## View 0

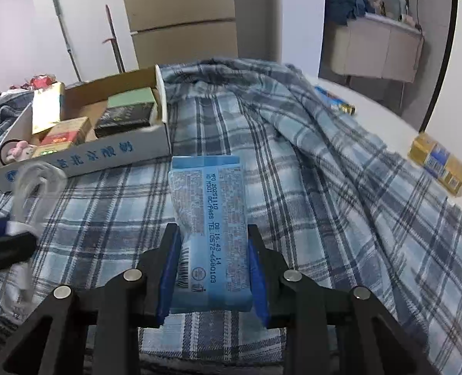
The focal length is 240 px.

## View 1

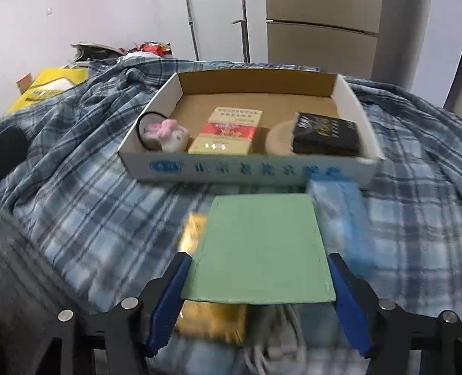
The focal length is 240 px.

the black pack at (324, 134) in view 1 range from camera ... 195 mm.
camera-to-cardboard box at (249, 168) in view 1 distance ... 196 mm.
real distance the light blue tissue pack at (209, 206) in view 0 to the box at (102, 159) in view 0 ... 162 mm.
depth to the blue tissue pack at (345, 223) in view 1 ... 148 mm.
